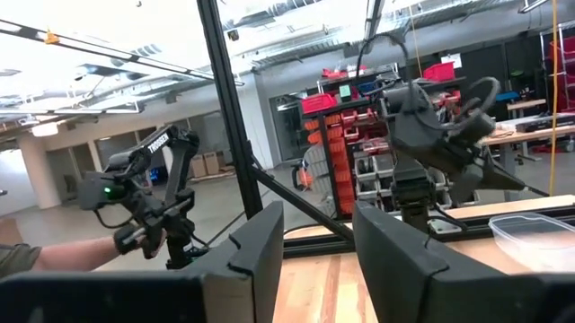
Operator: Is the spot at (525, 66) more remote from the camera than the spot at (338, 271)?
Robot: Yes.
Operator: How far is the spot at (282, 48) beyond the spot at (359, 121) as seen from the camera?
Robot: 8 feet.
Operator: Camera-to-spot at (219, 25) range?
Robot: 2 feet.
